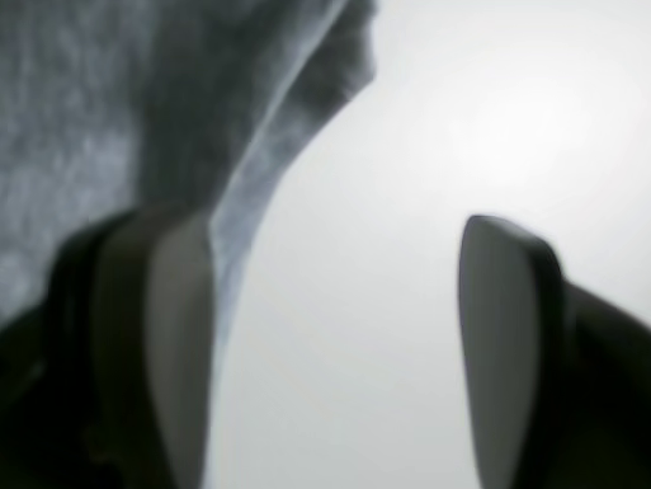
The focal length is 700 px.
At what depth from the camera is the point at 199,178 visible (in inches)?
6.25

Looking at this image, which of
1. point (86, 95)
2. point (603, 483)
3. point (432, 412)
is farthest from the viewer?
point (432, 412)

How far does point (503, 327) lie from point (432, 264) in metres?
0.122

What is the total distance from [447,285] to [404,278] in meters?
0.016

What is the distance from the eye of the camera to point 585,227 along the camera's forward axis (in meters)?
0.248

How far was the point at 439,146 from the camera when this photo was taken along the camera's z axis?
8.58 inches

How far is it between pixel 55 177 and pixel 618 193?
0.194 meters

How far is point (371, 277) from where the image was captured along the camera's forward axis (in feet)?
0.679

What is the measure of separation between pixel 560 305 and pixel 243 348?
118 mm

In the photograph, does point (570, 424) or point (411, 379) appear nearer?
point (570, 424)

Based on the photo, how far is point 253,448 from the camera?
19.1 cm

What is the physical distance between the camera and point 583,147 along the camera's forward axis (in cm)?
24.6

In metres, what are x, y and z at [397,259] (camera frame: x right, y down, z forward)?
(0.022, 0.005, 0.211)

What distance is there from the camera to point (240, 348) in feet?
0.618

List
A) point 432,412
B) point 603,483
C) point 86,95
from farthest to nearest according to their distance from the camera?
point 432,412
point 86,95
point 603,483

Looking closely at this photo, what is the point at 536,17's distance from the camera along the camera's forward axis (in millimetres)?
234

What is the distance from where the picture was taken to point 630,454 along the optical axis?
0.233 ft

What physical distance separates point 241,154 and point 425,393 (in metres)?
0.103

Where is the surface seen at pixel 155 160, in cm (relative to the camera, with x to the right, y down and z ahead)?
(-3.8, -1.8, 16.1)

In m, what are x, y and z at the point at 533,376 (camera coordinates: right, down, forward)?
(0.026, 0.016, 0.084)

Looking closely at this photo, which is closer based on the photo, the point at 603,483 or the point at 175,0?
the point at 603,483

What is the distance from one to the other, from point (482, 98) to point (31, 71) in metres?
0.133

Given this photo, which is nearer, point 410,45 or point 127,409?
point 127,409
